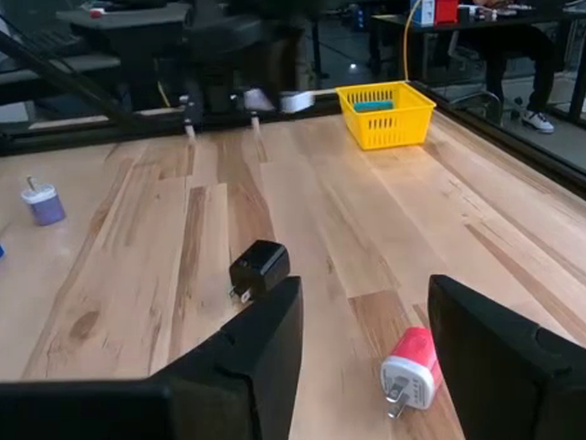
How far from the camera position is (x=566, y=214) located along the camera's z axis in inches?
15.18

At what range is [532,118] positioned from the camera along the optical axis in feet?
10.469

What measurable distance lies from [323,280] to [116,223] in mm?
261

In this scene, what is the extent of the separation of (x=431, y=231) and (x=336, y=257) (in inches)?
3.86

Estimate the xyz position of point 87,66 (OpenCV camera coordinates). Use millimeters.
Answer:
(-539, -407, 1143)

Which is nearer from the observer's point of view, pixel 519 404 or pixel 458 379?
pixel 519 404

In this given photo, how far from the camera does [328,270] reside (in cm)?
35.7

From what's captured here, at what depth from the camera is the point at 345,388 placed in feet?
0.822

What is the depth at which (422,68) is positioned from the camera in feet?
10.008

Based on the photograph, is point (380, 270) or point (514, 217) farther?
point (514, 217)

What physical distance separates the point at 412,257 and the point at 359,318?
0.295ft

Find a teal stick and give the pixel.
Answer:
(373, 105)

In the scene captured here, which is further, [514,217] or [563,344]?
[514,217]

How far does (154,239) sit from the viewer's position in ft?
1.440

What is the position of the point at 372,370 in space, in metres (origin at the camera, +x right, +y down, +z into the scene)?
(0.051, 0.095, 0.259)

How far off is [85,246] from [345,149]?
36.2 centimetres

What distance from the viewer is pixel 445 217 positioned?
1.346ft

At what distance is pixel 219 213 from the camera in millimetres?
472
